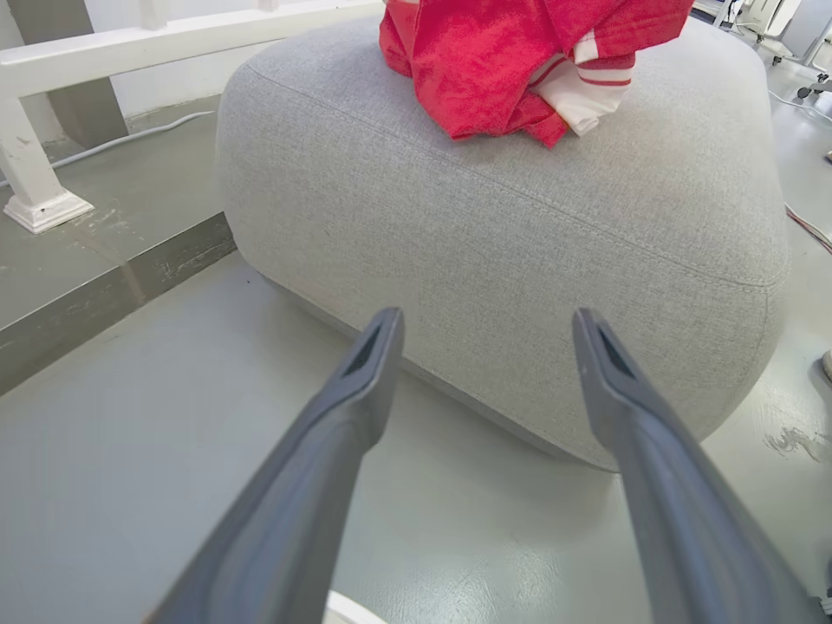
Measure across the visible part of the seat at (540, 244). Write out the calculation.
True size ≈ 53.2 cm
Edges: (236, 243), (789, 245)
Size in the image = √((789 − 236)² + (245 − 243)²) = 553 px
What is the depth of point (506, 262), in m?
0.326
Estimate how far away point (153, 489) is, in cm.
40.0
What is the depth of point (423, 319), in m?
0.391
